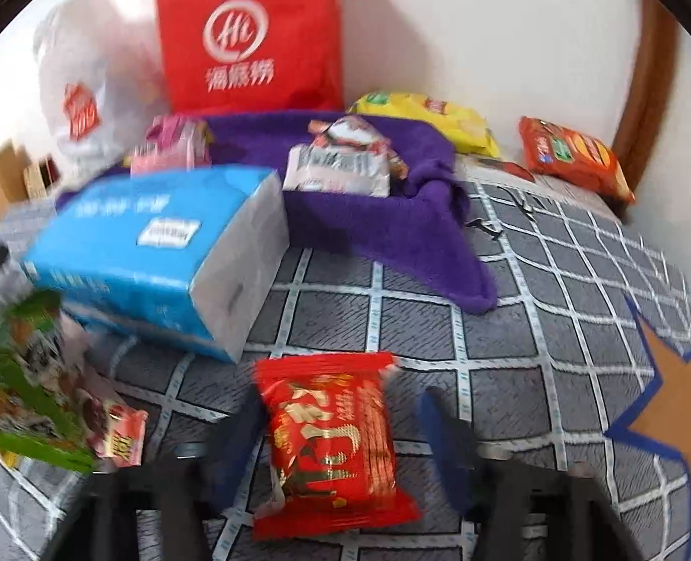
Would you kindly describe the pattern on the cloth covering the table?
The dark grey cloth has a grid of pale crossing lines.
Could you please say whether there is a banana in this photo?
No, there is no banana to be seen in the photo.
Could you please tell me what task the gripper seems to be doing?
It seems to be reaching for a small packet on the table to pick it up.
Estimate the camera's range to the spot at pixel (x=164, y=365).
Around 0.124m.
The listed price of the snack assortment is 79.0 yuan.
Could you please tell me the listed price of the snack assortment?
79.0 yuan
